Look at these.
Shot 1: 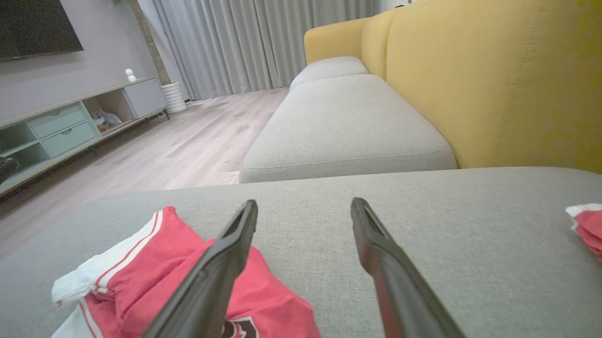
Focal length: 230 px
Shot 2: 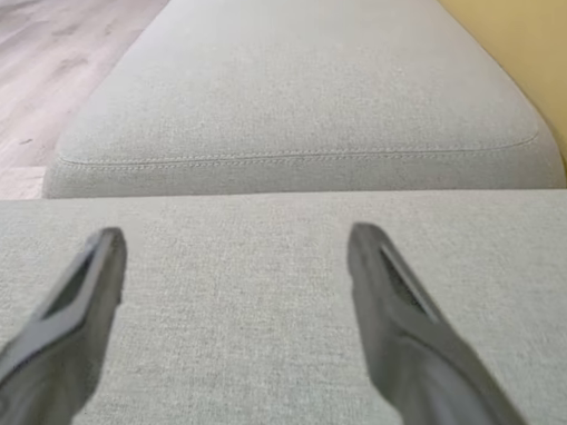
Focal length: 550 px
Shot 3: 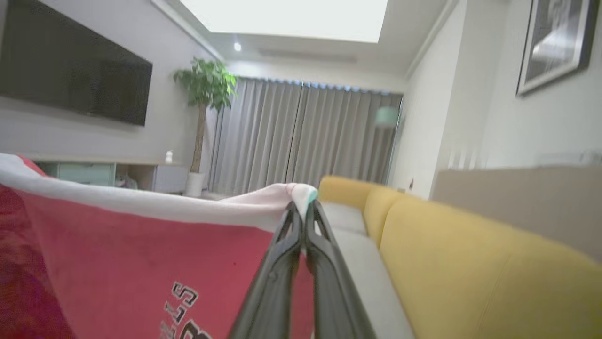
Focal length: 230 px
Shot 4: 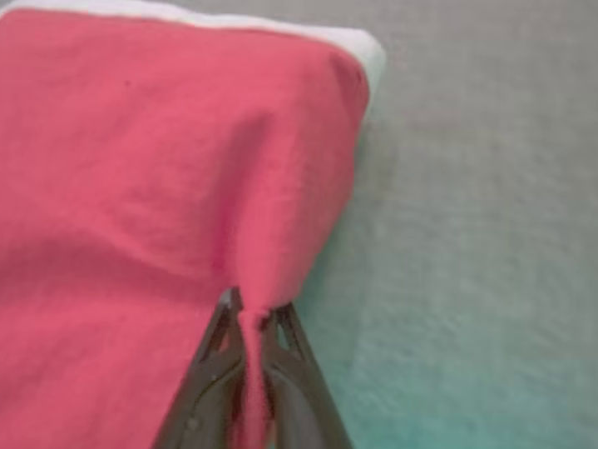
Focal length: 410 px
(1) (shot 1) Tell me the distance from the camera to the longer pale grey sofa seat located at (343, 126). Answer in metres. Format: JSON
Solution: {"answer_m": 0.67}
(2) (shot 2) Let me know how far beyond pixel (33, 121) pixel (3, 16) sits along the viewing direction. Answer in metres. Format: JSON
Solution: {"answer_m": 1.22}
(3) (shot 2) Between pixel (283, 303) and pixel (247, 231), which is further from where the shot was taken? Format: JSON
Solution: {"answer": "pixel (247, 231)"}
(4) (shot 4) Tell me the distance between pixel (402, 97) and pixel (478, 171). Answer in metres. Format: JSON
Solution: {"answer_m": 0.04}
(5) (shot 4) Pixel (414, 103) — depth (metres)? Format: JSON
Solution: {"answer_m": 0.16}
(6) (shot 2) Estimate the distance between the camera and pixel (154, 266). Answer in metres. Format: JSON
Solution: {"answer_m": 0.34}
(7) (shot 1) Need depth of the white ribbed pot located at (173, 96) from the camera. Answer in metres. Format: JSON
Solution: {"answer_m": 3.01}
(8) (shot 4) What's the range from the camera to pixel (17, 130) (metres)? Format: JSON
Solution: {"answer_m": 0.13}
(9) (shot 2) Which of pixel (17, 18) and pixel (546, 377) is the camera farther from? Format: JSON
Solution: {"answer": "pixel (17, 18)"}
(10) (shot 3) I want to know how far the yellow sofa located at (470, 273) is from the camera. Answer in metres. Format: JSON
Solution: {"answer_m": 0.52}
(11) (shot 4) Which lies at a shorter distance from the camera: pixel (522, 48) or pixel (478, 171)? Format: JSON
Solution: {"answer": "pixel (478, 171)"}
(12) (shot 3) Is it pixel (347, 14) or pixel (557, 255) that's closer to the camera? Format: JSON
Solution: {"answer": "pixel (557, 255)"}
